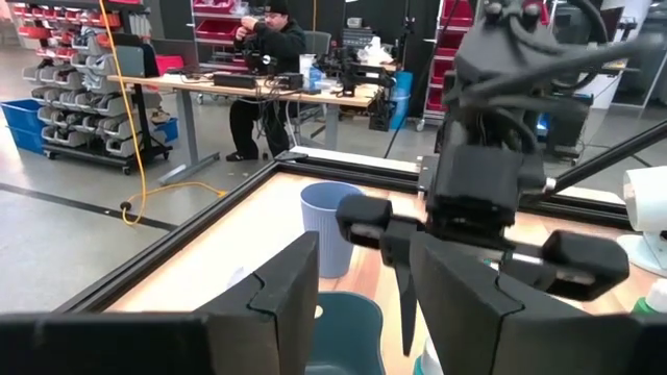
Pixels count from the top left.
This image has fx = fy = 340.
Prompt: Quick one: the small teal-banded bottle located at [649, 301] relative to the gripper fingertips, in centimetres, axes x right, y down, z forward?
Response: (27.4, 8.2, 19.3)

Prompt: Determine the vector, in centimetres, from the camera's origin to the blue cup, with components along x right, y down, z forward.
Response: (-1.6, 0.8, 44.0)

